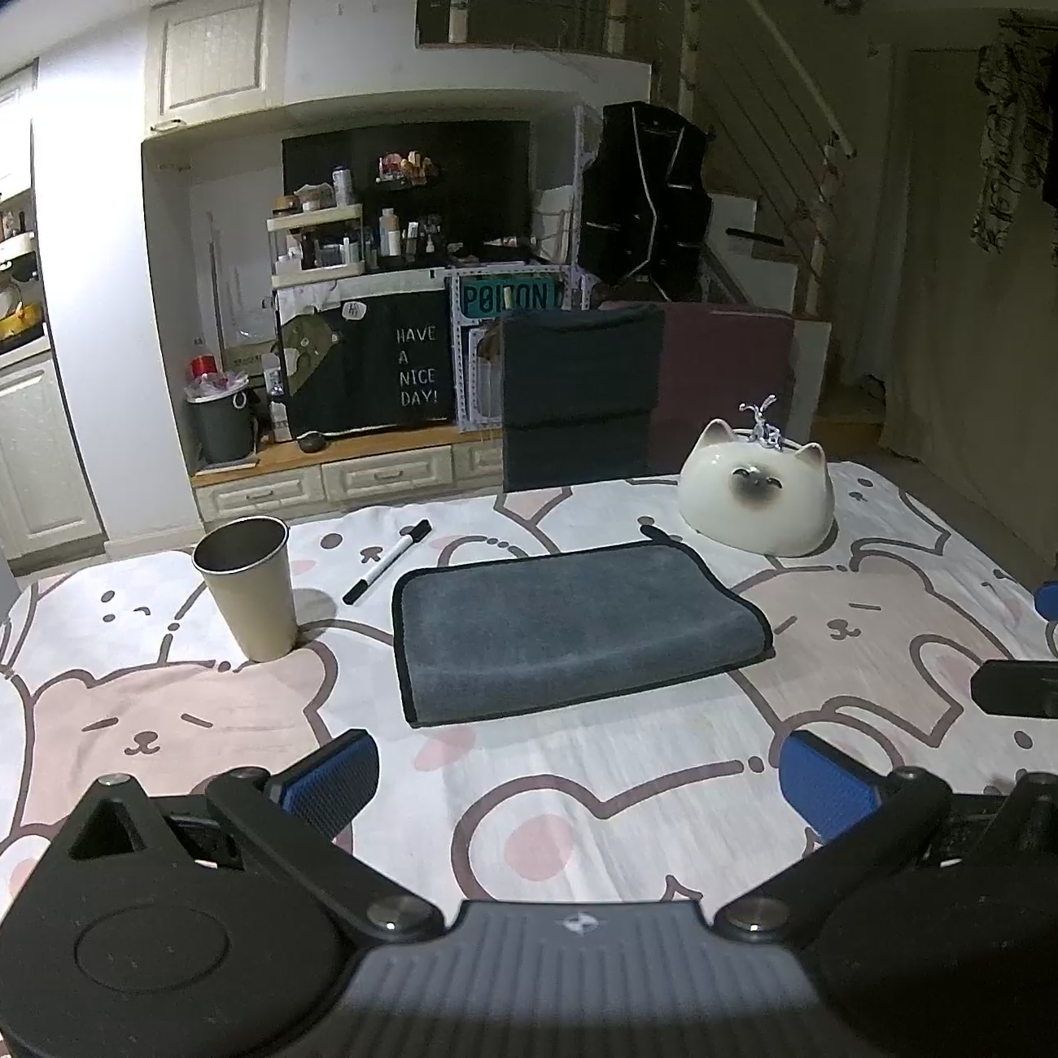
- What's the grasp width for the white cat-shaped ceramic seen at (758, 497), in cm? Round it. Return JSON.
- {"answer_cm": 11}
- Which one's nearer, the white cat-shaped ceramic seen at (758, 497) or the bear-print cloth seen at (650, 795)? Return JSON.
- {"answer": "bear-print cloth"}
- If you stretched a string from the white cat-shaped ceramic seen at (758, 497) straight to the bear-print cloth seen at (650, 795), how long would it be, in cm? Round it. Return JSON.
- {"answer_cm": 34}
